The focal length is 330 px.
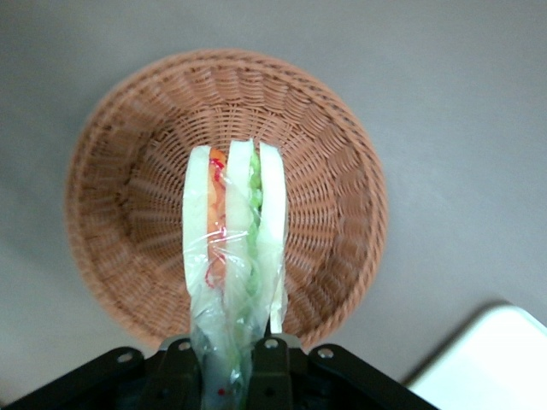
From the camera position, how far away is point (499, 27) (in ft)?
1.014

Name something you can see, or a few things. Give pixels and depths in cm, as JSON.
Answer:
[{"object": "reddish-brown wicker basket", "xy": [129, 189], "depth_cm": 33.8}, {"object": "sandwich", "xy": [232, 248], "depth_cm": 13.7}, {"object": "cream-beige tray", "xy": [496, 360], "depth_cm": 37.6}]

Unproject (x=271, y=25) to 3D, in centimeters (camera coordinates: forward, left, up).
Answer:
(31.3, 0.4, 17.5)

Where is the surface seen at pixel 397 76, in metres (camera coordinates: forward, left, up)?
(0.320, -0.118, 0.129)

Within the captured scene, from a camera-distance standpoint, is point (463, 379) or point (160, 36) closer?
point (160, 36)

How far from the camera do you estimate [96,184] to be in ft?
1.019

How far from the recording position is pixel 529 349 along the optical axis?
373mm

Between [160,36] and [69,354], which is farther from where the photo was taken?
[69,354]

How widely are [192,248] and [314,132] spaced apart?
0.210 meters

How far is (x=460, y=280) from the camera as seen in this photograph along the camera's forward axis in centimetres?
36.2

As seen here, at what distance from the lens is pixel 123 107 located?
11.26 inches

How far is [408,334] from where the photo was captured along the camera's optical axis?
377mm

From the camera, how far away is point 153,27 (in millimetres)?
316

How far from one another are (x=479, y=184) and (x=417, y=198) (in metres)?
0.064

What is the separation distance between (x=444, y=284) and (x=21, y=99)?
19.07 inches

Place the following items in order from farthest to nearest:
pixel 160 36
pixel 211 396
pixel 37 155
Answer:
1. pixel 37 155
2. pixel 160 36
3. pixel 211 396

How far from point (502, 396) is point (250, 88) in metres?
0.445

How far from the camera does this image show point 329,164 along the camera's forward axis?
0.326 metres
